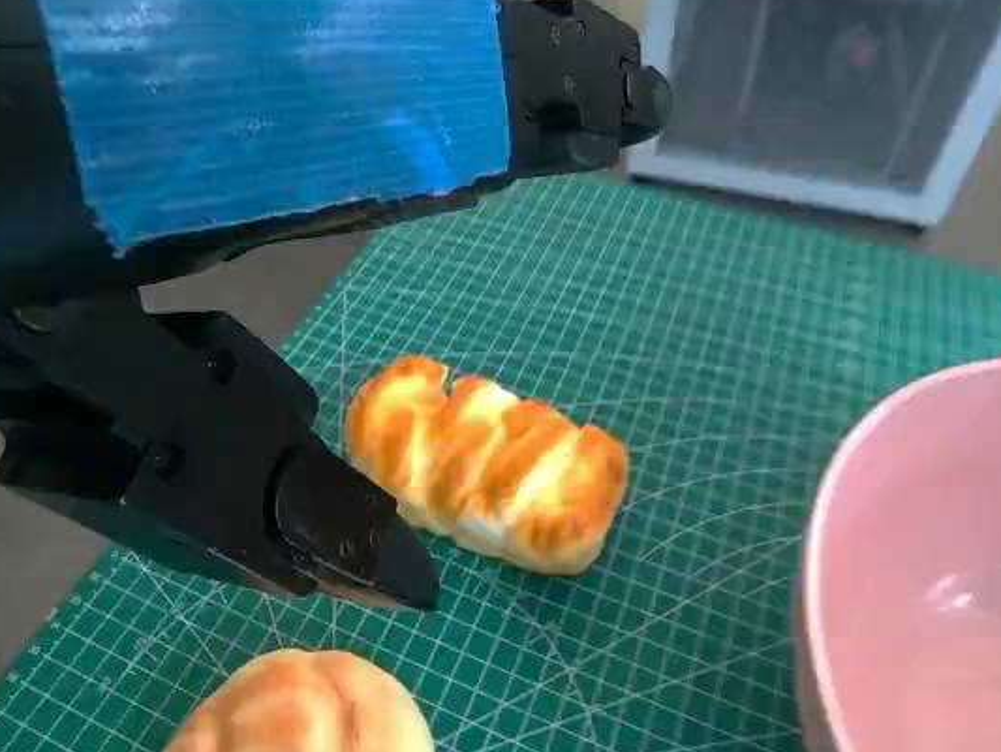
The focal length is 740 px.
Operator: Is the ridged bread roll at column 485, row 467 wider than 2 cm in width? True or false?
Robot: true
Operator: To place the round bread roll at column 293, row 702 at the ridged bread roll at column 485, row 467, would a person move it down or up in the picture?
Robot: up
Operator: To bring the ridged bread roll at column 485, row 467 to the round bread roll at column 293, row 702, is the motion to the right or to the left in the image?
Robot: left
